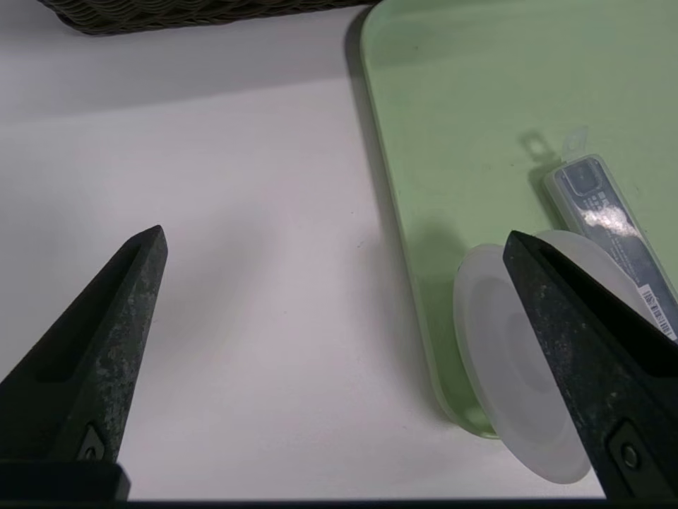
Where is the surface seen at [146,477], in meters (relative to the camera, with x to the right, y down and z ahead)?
(-0.101, 0.117, 0.229)

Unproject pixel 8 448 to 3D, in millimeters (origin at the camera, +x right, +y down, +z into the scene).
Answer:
(-46, 27, 59)

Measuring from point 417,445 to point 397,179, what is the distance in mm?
152

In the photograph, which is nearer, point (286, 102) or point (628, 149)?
point (286, 102)

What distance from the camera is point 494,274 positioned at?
0.687ft

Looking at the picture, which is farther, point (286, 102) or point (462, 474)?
point (286, 102)

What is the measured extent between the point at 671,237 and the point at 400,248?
171 millimetres

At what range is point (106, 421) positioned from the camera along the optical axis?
78 millimetres

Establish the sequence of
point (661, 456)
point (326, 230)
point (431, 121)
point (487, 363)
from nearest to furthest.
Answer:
point (661, 456) → point (487, 363) → point (326, 230) → point (431, 121)

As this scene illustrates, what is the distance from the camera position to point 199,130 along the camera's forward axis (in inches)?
10.46

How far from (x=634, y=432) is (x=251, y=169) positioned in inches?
8.94

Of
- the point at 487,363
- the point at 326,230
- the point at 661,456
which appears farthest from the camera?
the point at 326,230

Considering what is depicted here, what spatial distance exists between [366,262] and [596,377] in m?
0.18

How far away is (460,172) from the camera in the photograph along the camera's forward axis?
0.28m

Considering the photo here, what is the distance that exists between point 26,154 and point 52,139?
0.056ft

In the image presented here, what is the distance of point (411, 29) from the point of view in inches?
11.68

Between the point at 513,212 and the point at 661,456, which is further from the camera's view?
the point at 513,212

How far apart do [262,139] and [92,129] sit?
101 millimetres

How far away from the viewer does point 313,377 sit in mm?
251

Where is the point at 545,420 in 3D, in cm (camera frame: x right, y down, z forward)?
(8.7, 7.1, 20.0)

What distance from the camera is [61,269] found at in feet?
0.79

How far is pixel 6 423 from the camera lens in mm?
62

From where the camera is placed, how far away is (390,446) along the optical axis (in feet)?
0.82
